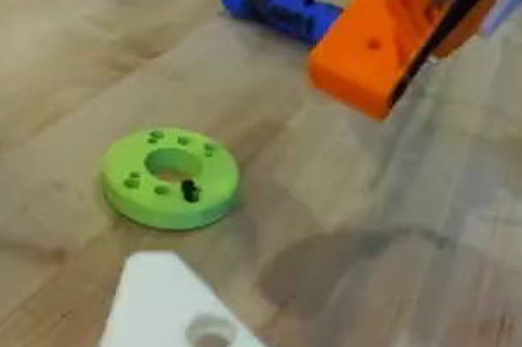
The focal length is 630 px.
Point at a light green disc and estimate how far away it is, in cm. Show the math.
Location: (170, 170)
Edges: (102, 178), (239, 178)
Span in pixels = 239 - 102 = 137 px
Real span ~ 8.7 cm
Depth = focal length * real span / span in pixels = 630 * 8.7 / 137 = 40.0 cm
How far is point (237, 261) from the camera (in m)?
0.389
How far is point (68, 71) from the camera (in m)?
0.517
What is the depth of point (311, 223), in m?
0.431
